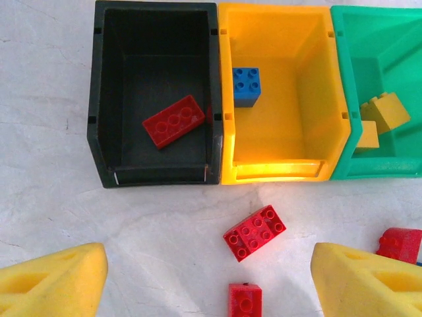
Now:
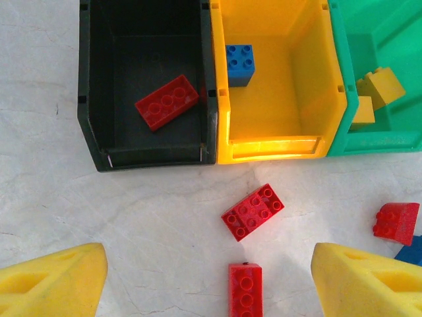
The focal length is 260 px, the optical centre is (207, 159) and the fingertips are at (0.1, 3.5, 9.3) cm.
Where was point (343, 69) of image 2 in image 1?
[347, 95]
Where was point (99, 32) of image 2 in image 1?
[111, 53]
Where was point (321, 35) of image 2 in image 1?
[326, 62]
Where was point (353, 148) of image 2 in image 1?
[356, 173]
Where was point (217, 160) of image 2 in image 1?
[221, 180]
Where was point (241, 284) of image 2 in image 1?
[240, 306]
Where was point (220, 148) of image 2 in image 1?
[224, 170]
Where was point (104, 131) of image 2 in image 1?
[112, 148]
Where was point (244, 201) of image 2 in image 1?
[246, 221]
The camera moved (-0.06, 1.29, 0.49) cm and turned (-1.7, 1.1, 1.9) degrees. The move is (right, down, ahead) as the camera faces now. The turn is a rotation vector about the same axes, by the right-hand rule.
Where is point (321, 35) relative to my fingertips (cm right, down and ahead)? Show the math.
Match in image 1: (326, 62)
Lens distortion: small
Corrected for the turn = (326, 62) rotated by (1.7, -1.1, -1.9) degrees = (318, 50)
Parallax in y = 50 − 35 = 15 px
Pixels from centre = 50 − 159 = -109 px
Depth = (focal length × move down − pixels from centre × move ahead) / parallax = (260 × 1.29 − (-109) × 0.49) / 15 = (335.4 − (-53.41)) / 15 = 388.81 / 15 = 25.9 cm
Right of the camera ≈ 11.5 cm
Down from the camera ≈ -12.4 cm
Offset = (right, down, depth) − fingertips = (11.5, -12.4, 25.9) − (0.1, 3.5, 9.3) = (11.4, -15.9, 16.6) cm
Is that point where the fingertips would close? no
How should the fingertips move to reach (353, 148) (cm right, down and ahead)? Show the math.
Match in image 1: (356, 173)
Lens distortion: small
Corrected for the turn = (356, 173) rotated by (1.7, -1.1, -1.9) degrees = (350, 160)
Parallax in y = 160 − 148 = 12 px
Pixels from centre = 160 − 159 = 1 px
Depth = (focal length × move down − pixels from centre × move ahead) / parallax = (260 × 1.29 − 1 × 0.49) / 12 = (335.4 − 0.49) / 12 = 334.91 / 12 = 27.9 cm
Right of the camera ≈ 15.8 cm
Down from the camera ≈ -1.1 cm
Offset = (right, down, depth) − fingertips = (15.8, -1.1, 27.9) − (0.1, 3.5, 9.3) = (15.7, -4.6, 18.6) cm
Is that point where the fingertips would close? no
